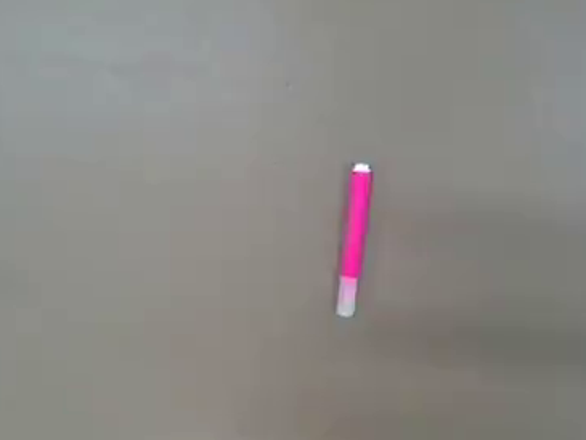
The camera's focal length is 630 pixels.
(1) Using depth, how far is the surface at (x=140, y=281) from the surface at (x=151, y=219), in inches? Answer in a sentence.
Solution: I get 2.3 in.
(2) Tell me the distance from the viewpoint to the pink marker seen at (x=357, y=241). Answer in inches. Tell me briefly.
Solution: 21.1 in or so.
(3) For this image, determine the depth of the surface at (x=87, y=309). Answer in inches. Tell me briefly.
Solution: About 22.3 in from the camera.
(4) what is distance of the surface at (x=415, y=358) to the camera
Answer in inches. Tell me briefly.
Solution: Somewhere near 22.1 in.
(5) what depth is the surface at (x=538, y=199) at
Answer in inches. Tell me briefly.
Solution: 21.1 in or so.
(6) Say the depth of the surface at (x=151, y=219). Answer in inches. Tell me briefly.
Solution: 21.7 in, roughly.
